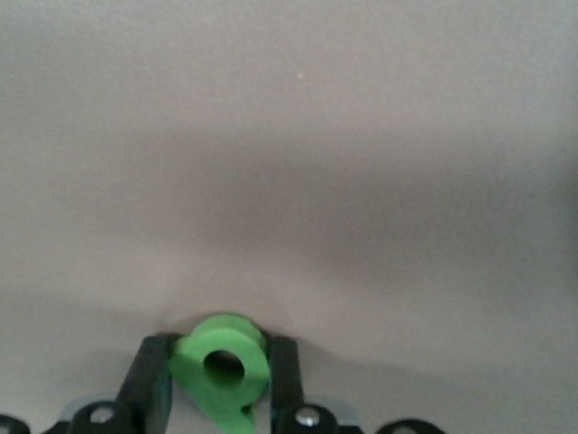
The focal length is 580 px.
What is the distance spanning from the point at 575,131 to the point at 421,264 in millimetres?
51

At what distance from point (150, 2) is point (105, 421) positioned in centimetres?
9.5

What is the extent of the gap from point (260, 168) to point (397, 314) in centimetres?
5.5

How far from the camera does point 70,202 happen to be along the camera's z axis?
0.15 meters

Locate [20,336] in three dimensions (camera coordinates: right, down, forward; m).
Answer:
(-0.076, 0.034, 0.161)

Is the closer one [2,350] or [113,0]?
[113,0]

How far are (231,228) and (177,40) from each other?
50 millimetres

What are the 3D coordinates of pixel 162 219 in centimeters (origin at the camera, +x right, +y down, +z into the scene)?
(-3.4, 0.1, 15.1)

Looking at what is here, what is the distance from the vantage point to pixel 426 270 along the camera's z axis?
155 millimetres

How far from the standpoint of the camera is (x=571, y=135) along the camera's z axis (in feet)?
0.47

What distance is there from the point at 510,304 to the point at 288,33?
0.09m

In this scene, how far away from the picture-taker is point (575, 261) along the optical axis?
154 millimetres

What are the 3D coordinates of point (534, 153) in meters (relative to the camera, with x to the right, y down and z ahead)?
(0.061, -0.016, 0.146)

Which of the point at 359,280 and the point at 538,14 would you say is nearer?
the point at 538,14

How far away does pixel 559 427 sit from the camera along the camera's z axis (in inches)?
6.67

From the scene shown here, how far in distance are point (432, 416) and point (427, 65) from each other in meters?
0.10

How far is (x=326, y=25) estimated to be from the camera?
136 millimetres

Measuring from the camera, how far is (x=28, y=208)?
0.15 meters

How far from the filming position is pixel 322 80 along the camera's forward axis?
5.52 inches

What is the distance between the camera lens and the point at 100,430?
0.373 ft

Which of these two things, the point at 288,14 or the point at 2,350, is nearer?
the point at 288,14
